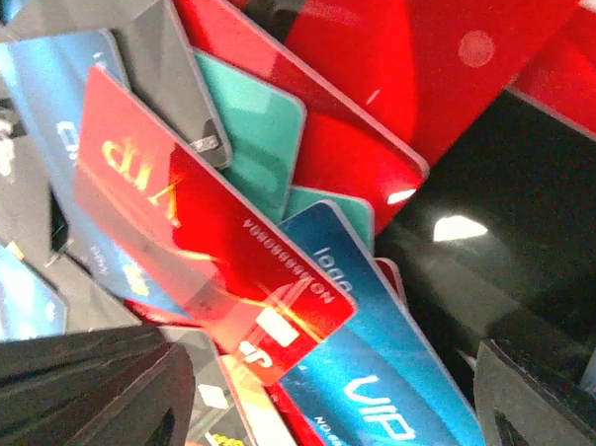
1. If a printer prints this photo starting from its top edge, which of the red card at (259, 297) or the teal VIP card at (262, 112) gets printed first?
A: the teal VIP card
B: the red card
A
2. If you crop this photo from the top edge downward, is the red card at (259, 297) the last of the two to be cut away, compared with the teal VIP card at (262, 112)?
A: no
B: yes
B
